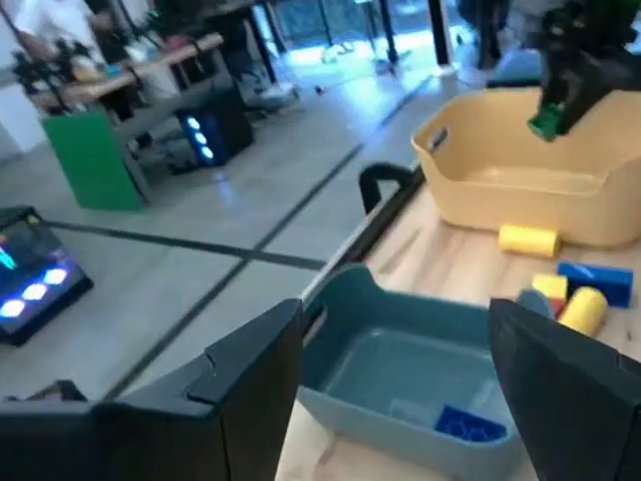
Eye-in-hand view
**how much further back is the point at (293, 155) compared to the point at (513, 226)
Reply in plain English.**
The point at (293, 155) is farther by 9.9 feet.

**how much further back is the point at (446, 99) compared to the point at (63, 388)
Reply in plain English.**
The point at (446, 99) is farther by 7.5 feet.

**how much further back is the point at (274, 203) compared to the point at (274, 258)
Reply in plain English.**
The point at (274, 203) is farther by 1.8 feet.

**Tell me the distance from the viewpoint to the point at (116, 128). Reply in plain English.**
About 10.7 feet from the camera.

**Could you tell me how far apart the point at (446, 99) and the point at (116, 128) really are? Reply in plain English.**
About 8.5 feet apart.

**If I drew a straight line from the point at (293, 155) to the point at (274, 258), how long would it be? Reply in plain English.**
About 4.6 feet.

